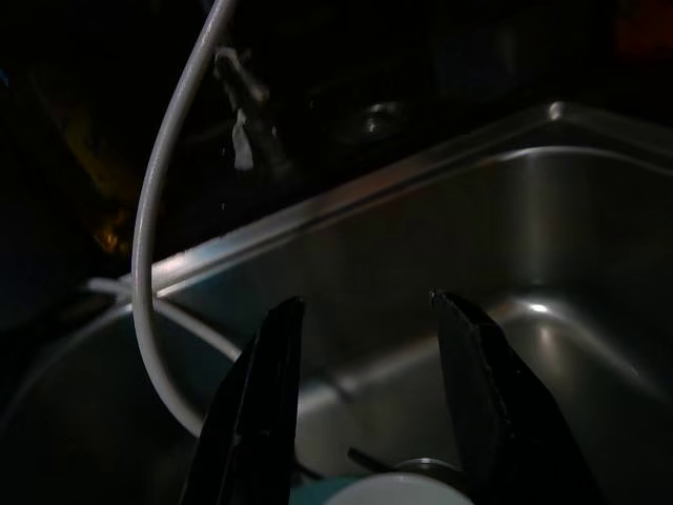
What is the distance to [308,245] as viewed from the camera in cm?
36.8

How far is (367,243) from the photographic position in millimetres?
380

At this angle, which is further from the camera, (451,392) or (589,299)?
(589,299)

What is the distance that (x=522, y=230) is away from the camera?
0.415 m

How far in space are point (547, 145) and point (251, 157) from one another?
0.262 metres

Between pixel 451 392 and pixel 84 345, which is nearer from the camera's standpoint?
pixel 451 392

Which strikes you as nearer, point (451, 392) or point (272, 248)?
point (451, 392)

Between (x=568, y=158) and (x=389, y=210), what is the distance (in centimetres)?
15.9

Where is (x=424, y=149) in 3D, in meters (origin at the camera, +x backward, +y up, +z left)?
(-0.400, 0.092, -0.082)

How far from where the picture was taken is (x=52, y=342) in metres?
0.353

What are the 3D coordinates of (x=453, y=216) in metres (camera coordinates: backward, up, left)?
(-0.391, 0.029, -0.107)

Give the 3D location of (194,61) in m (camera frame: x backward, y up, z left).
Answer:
(-0.236, 0.103, 0.079)

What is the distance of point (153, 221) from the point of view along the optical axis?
261 mm

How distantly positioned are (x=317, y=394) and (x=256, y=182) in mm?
231

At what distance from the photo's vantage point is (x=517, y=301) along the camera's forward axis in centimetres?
45.9

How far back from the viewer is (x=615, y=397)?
391 mm

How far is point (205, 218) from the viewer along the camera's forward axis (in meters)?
0.400

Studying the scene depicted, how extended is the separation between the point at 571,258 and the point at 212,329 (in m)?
0.342

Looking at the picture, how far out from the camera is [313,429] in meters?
0.443

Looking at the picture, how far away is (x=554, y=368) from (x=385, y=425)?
0.582 feet

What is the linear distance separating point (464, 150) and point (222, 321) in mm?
266
